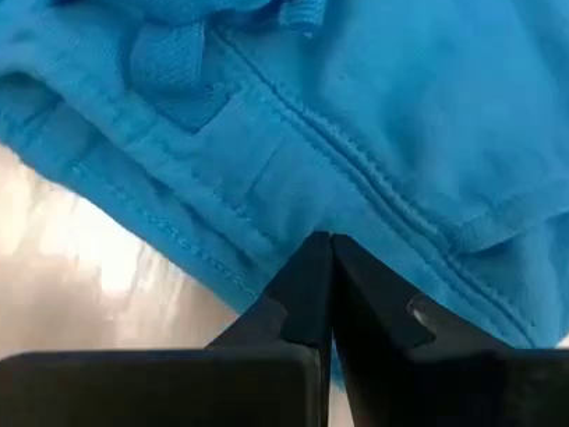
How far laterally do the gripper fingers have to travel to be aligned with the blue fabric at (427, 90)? 0.030 m right
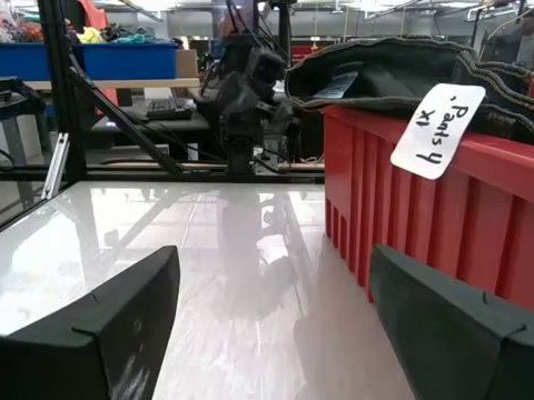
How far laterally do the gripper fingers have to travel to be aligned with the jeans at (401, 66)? 0.115 m right
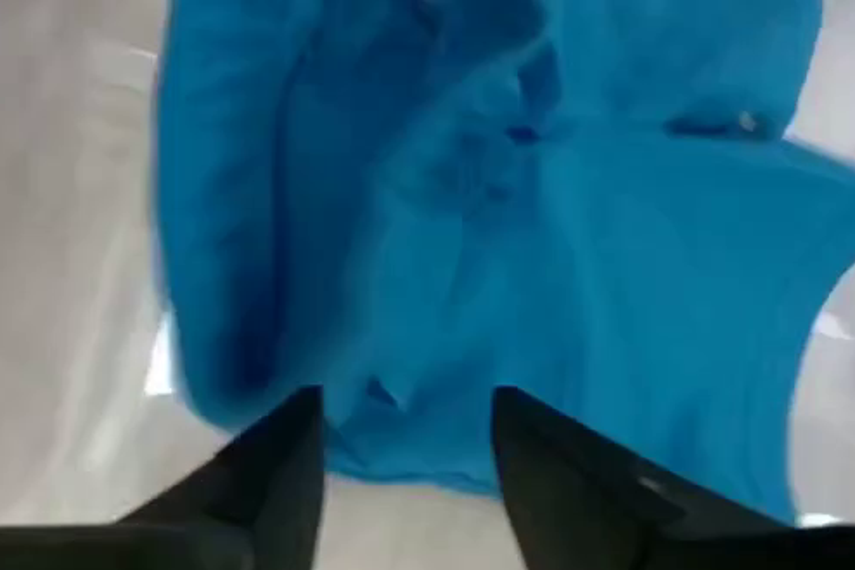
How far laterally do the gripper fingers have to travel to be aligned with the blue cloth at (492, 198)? 0.044 m right
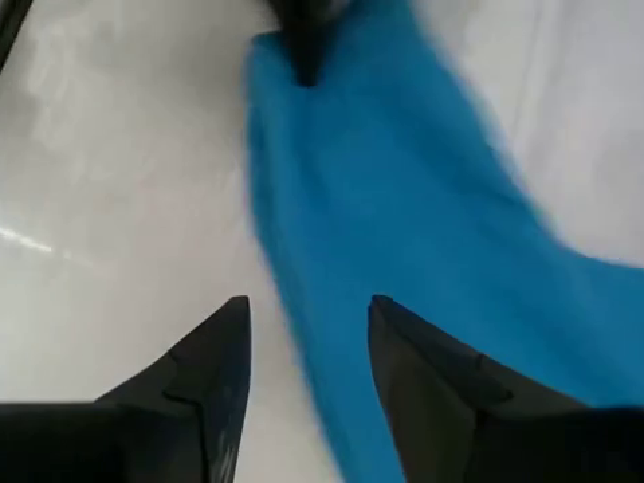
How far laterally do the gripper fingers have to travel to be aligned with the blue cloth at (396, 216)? 0.065 m right
